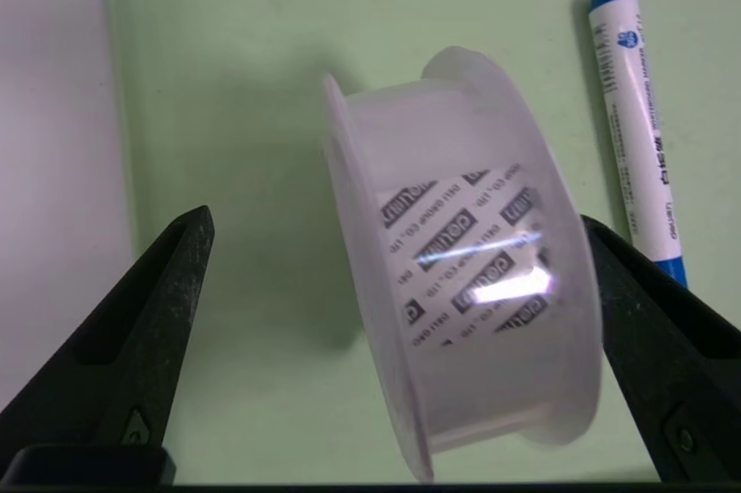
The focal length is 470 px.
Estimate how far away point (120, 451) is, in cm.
5.8
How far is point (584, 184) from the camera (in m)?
0.189
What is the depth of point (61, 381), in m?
0.069
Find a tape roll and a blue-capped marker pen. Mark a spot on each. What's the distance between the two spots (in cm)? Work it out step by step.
Tape roll: pixel (468, 249), depth ≈ 8.1 cm
Blue-capped marker pen: pixel (623, 67), depth ≈ 17.3 cm
Gap in the image plane ≈ 10.6 cm
Depth gap = 17.3 - 8.1 = 9.2 cm
Total distance = √(gap in the image plane² + depth gap²) = √(10.6² + 9.2²) = 14.0 cm
